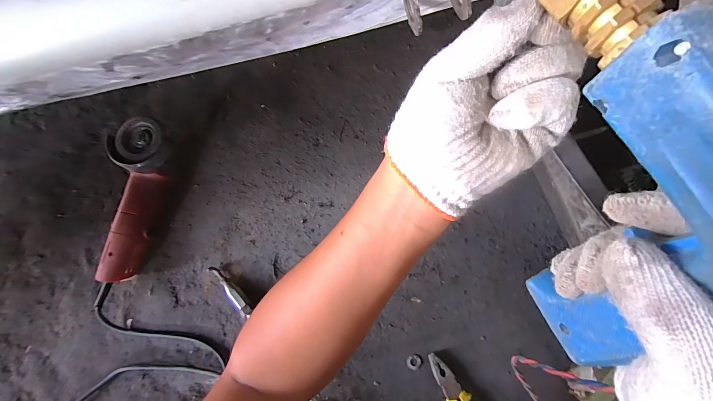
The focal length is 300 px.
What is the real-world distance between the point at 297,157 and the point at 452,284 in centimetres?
37.7

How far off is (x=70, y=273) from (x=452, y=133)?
75.7 centimetres

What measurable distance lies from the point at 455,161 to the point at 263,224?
46.6cm

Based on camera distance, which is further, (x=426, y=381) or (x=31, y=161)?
(x=31, y=161)

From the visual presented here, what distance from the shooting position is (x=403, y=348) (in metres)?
0.521

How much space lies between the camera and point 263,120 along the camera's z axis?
62.7 cm

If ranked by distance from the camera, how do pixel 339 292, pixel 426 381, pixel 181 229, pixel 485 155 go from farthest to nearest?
pixel 181 229
pixel 426 381
pixel 339 292
pixel 485 155

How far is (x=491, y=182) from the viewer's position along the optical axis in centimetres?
18.4

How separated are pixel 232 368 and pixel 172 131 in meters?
0.513

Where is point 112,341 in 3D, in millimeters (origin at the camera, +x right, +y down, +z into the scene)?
(-436, 252, 544)

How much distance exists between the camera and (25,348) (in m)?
0.564

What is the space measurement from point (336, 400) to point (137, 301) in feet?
1.318

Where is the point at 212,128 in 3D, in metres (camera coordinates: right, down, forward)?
(-0.293, -0.146, 0.621)

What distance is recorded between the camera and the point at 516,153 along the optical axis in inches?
6.86

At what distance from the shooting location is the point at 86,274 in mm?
564

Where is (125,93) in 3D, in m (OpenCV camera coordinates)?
(-0.469, -0.218, 0.620)

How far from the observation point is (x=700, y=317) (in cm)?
10.5

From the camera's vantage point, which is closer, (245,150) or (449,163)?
(449,163)

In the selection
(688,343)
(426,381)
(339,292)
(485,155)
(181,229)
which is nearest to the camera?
(688,343)

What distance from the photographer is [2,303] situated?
60.2 centimetres

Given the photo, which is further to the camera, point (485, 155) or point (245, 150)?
point (245, 150)

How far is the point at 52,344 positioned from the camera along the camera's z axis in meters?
0.552

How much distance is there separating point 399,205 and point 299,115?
0.474m
